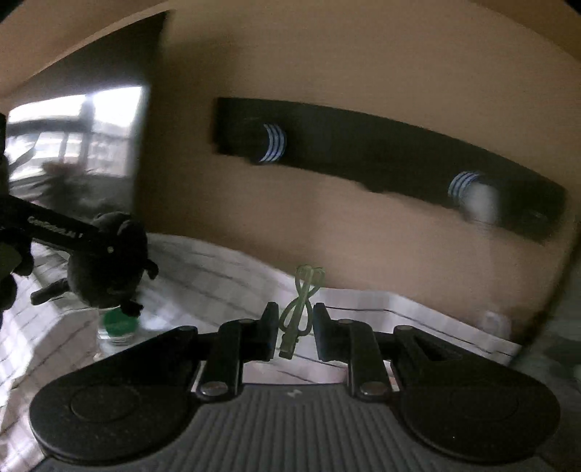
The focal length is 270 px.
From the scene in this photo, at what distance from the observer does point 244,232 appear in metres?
0.41

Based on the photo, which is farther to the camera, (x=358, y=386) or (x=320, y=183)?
(x=320, y=183)

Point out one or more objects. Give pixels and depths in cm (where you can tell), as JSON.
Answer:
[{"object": "black hook rack", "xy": [381, 160], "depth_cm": 31.9}, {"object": "green loop tie", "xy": [299, 308]}, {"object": "green-lidded jar", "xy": [118, 324], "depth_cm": 33.3}]

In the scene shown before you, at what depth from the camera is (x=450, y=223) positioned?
31.8cm

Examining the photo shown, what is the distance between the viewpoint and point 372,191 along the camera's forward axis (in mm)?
339

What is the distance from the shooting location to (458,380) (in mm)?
53

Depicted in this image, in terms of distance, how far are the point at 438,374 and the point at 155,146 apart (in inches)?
19.60

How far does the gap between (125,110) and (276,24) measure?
0.899ft

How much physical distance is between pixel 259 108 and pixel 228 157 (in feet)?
0.29

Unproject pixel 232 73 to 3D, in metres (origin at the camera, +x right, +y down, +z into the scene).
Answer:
(-0.093, -0.262, 0.348)

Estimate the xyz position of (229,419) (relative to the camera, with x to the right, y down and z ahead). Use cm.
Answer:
(-1.3, 3.5, 4.6)

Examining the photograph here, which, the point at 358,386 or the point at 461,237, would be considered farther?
the point at 461,237

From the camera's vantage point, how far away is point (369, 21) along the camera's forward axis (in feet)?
0.91

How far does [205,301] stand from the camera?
41.9 centimetres

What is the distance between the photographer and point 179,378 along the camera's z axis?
0.194 ft

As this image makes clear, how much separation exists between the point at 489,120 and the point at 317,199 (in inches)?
10.65

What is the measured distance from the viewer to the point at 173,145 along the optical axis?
15.89 inches

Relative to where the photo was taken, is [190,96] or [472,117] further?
[190,96]
